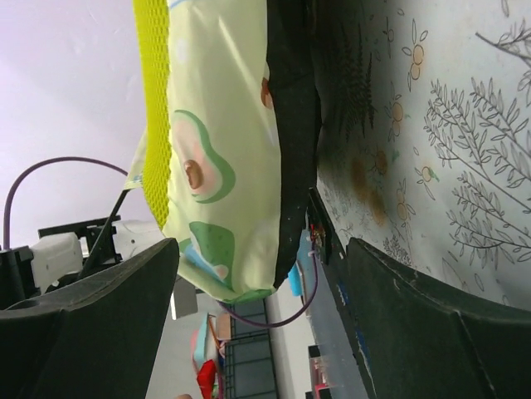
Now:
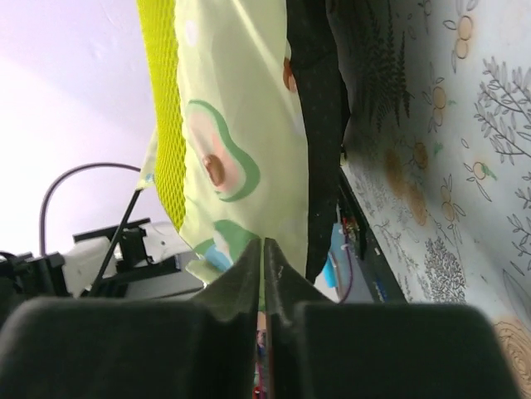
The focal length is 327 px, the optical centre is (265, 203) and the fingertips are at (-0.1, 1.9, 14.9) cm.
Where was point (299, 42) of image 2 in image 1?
[278, 65]
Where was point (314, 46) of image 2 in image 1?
[292, 68]
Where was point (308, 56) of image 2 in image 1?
[285, 78]
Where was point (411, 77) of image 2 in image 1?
[375, 94]
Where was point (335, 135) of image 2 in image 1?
[308, 147]
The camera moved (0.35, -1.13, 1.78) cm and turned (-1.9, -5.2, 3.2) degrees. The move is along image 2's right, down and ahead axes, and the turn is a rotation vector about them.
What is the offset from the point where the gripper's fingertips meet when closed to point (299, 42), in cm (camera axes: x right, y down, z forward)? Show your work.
In image 1: (278, 65)
Lens distortion: small
With the camera's turn undone = (278, 65) rotated by (1.9, 5.2, -3.2) degrees = (300, 50)
Parallax in y = 50 - 42 = 8 px, too small to triangulate
Depth by eye ≈ 15.0 cm
Right of the camera = (x - centre x) · depth / focal length = (299 - 265) · 15.0 / 327 = 1.6 cm
Down from the camera = (y - centre y) · depth / focal length = (42 - 203) · 15.0 / 327 = -7.4 cm
Offset = (right, down, depth) - fingertips = (1.6, -7.4, 15.0) - (-0.1, 1.9, 14.9) = (1.7, -9.3, 0.1) cm
Is that point where the fingertips would close? no
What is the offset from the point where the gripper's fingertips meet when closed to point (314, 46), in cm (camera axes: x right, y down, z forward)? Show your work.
In image 1: (292, 68)
Lens distortion: small
With the camera's turn undone = (292, 68) rotated by (1.9, 5.2, -3.2) degrees = (315, 51)
Parallax in y = 51 - 46 = 5 px, too small to triangulate
Depth by eye ≈ 15.7 cm
Right of the camera = (x - centre x) · depth / focal length = (314 - 265) · 15.7 / 327 = 2.4 cm
Down from the camera = (y - centre y) · depth / focal length = (46 - 203) · 15.7 / 327 = -7.5 cm
Offset = (right, down, depth) - fingertips = (2.4, -7.5, 15.7) - (-0.1, 1.9, 14.9) = (2.5, -9.4, 0.8) cm
Is that point where the fingertips would close? no
